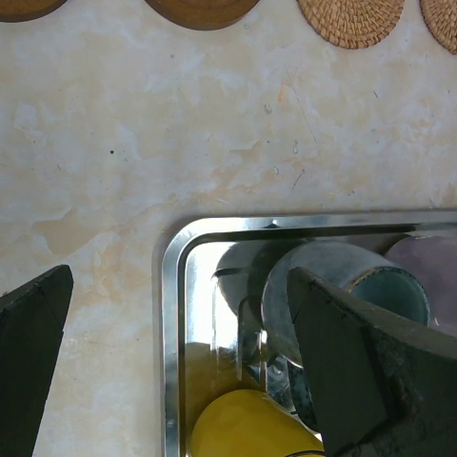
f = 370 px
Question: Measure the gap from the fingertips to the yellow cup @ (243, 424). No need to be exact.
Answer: The yellow cup @ (243, 424) is 16 centimeters away.

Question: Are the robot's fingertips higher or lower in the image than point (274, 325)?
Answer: The robot's fingertips are higher in the image.

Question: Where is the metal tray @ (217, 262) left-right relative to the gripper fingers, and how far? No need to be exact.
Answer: It's 3 centimeters to the right.

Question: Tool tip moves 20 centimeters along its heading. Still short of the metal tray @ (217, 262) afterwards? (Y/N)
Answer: N.

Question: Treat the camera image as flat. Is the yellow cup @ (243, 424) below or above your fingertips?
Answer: The yellow cup @ (243, 424) appears below the fingertips in the camera image.

